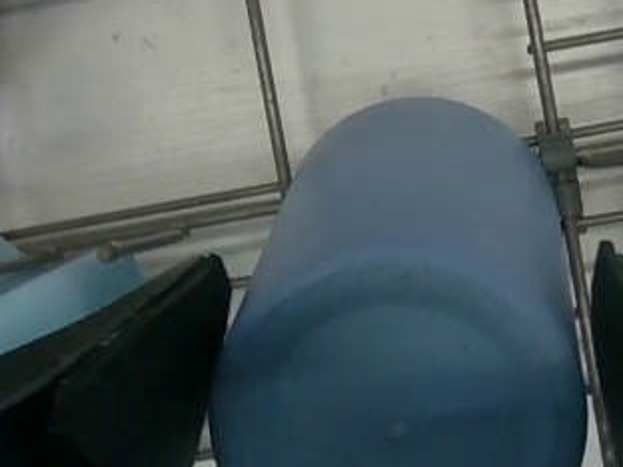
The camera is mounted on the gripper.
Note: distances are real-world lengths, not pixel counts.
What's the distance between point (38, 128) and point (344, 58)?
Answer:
4.6 in
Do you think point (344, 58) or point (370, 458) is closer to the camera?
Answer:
Point (370, 458)
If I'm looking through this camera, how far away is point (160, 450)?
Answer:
5.0 in
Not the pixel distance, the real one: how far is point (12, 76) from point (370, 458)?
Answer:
9.4 in
